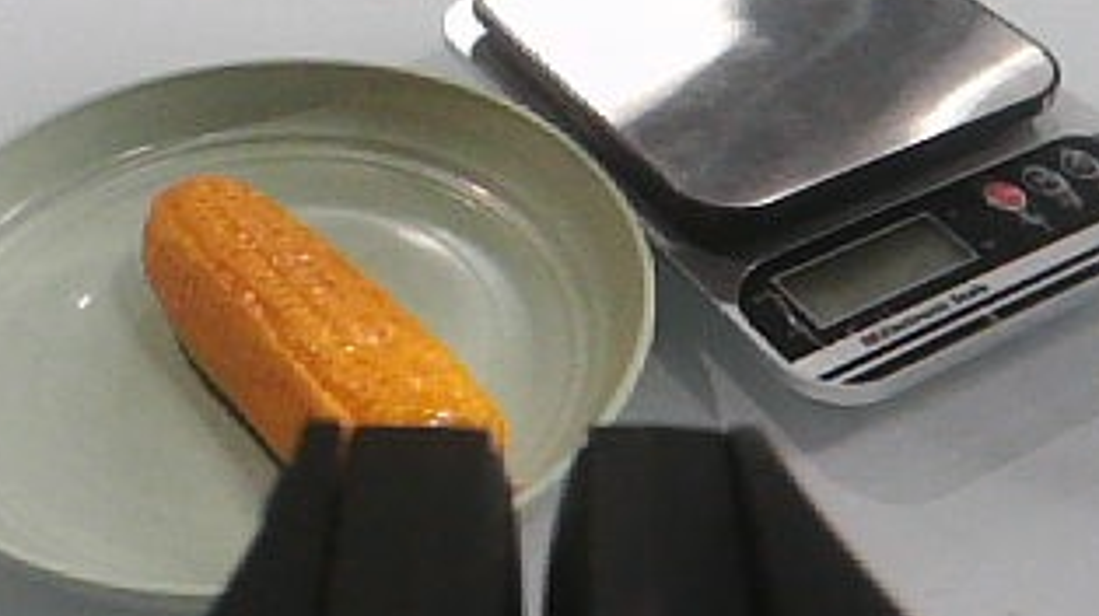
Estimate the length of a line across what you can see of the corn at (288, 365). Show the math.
Actual span: about 4.5 cm
Opposite edges: (238, 415), (372, 282)
Apparent span = sqrt((372 - 238)^2 + (415 - 282)^2) = 189 px
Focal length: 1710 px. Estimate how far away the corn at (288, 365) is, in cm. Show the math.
Depth = focal length * actual span / apparent span = 1710 * 4.5 / 189 = 40.7 cm
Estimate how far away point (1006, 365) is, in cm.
45.8
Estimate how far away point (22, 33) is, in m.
0.579
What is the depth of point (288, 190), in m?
0.497
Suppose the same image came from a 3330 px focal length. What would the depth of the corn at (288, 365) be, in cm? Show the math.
Depth = focal length * actual span / apparent span = 3330 * 4.5 / 189 = 79.3 cm
